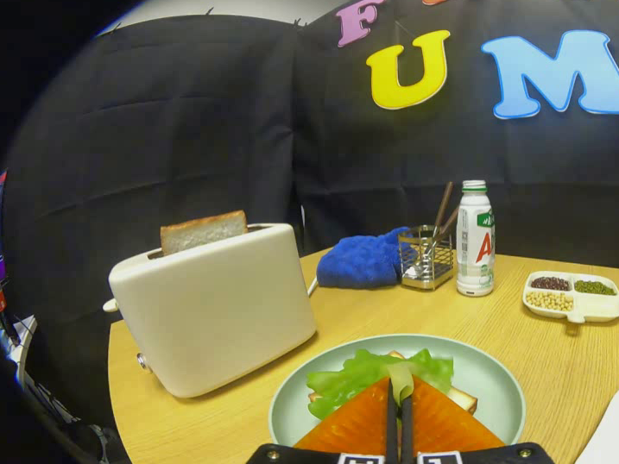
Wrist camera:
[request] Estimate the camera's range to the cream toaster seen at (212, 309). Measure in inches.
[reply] In camera coordinates, the cream toaster seen at (212, 309) has a depth of 10.8in.
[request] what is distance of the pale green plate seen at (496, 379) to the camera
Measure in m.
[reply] The z-distance from the camera to the pale green plate seen at (496, 379) is 0.180m.
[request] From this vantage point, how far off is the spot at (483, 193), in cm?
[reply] The distance from the camera to the spot at (483, 193) is 36.3cm.
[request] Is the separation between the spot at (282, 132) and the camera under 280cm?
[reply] yes
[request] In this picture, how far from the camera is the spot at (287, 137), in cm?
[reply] From the viewpoint of this photo, the spot at (287, 137) is 117.2cm away.
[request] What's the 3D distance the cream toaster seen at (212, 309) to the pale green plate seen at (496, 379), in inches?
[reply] The actual distance between the cream toaster seen at (212, 309) and the pale green plate seen at (496, 379) is close to 11.4in.
